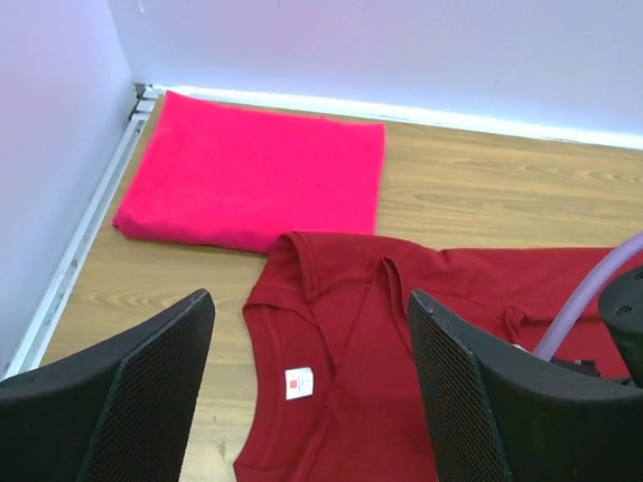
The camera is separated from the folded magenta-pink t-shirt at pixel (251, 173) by 49.9 cm.
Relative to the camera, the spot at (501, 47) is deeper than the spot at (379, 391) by 17.4 cm.
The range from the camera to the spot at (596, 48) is 55.4 cm.
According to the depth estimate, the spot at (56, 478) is 6.7 cm from the camera.
